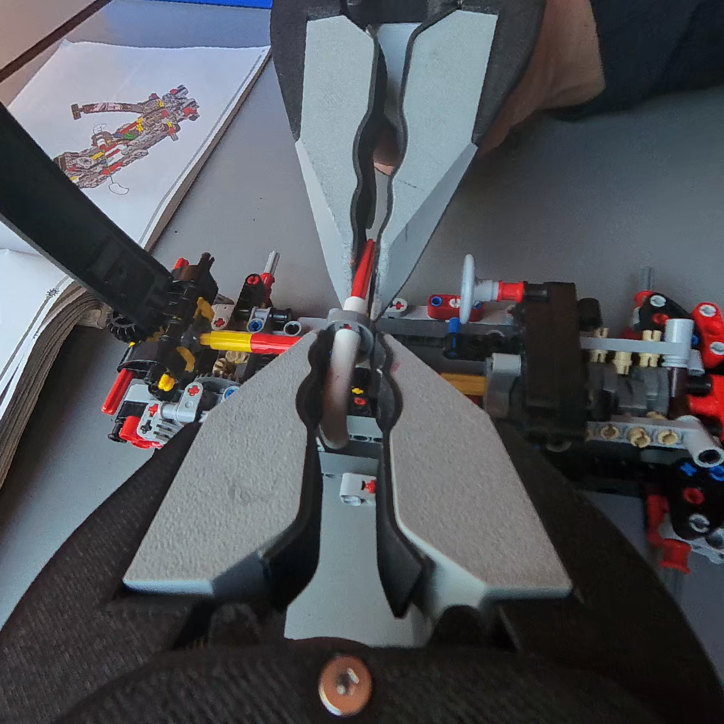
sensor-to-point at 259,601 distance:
68 millimetres
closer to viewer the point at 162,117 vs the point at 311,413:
the point at 311,413
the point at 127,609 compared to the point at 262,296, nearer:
the point at 127,609
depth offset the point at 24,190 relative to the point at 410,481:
34 millimetres
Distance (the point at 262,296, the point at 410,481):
132 millimetres
